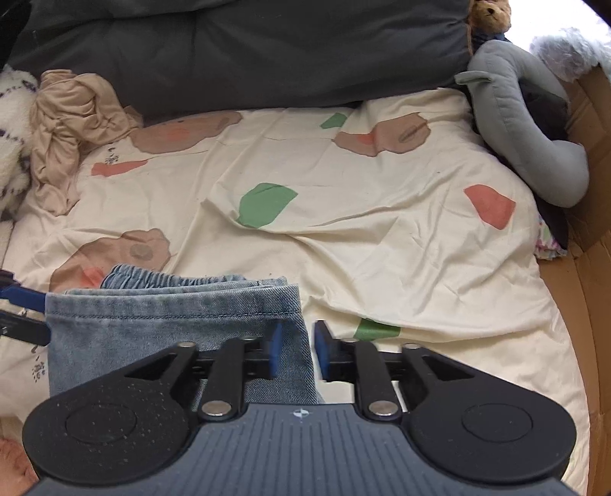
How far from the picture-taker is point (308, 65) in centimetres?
37.6

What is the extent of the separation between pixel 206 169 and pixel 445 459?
0.399 metres

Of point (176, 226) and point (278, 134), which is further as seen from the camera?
point (278, 134)

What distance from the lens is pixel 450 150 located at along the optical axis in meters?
0.338

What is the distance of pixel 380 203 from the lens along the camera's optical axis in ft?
1.081

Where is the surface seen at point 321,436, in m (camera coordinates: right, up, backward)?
(0.003, -0.035, -0.051)

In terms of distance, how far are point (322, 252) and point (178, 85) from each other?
0.382 metres

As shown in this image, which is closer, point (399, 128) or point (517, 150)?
point (517, 150)

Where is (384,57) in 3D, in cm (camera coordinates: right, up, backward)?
(12.2, 31.5, -35.0)

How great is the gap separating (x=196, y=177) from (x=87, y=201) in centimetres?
16.8

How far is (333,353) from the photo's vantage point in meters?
0.094

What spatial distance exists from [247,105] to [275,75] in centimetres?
7.6

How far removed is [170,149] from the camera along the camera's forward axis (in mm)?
390

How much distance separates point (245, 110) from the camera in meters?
0.441

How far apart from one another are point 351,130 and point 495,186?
0.229m

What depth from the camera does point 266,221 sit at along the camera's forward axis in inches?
12.48

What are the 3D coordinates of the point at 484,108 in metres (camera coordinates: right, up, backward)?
(0.254, 0.217, -0.305)

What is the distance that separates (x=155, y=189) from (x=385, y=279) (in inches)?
12.39

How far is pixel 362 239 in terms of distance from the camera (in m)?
0.310

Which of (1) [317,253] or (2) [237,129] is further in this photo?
(2) [237,129]

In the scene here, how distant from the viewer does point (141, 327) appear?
0.154 m
